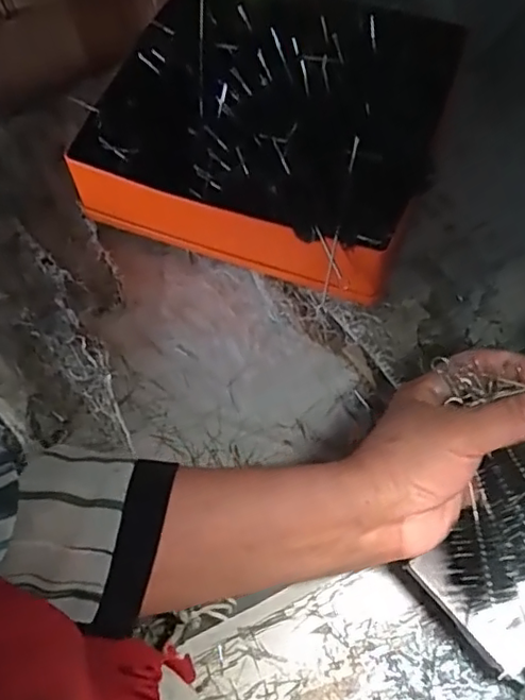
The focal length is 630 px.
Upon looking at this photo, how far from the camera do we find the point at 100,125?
0.48 metres

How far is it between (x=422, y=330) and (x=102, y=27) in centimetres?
39.4

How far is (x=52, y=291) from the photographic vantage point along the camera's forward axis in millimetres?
494

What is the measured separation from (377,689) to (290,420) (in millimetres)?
181

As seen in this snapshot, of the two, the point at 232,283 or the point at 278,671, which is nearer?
the point at 278,671

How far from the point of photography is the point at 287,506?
29.3 centimetres

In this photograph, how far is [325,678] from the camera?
36.2 cm

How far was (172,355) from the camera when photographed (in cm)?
48.2

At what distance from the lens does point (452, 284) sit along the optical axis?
0.49 meters

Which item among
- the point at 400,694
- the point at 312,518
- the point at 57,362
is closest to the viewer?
the point at 312,518

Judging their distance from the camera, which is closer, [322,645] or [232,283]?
[322,645]

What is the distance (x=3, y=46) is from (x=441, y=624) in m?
0.55

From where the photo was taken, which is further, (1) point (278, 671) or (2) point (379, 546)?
(1) point (278, 671)

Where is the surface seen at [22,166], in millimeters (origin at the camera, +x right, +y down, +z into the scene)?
(-201, -153, 555)

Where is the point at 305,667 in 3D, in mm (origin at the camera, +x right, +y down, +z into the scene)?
(26, 191, 365)

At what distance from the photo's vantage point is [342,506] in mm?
290

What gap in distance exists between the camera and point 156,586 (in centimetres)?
29.0

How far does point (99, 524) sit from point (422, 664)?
0.21 meters

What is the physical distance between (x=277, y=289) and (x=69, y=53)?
0.30m

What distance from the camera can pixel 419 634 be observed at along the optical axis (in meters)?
0.37

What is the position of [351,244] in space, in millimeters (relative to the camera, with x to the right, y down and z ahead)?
(59, -69, 426)

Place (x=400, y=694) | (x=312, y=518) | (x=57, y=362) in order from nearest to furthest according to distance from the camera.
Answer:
(x=312, y=518), (x=400, y=694), (x=57, y=362)

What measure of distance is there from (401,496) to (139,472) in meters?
0.13
